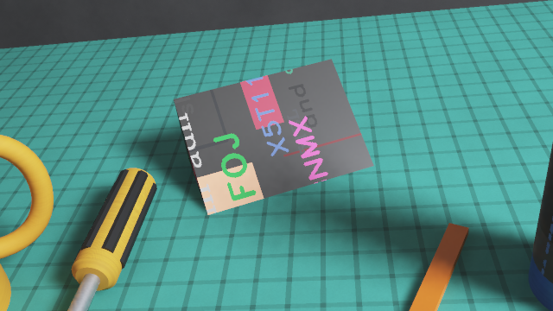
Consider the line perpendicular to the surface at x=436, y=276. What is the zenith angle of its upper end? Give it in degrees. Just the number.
0
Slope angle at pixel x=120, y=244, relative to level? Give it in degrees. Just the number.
69
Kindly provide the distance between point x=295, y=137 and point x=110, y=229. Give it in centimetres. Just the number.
11.5
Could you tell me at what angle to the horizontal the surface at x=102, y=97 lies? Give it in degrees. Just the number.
0
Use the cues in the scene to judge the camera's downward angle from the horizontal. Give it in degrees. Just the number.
35
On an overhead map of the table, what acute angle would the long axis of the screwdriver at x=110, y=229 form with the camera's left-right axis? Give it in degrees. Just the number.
85
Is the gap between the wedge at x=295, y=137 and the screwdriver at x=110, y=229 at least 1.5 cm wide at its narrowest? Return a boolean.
true
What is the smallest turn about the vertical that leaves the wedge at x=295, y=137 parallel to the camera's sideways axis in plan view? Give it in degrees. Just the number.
18
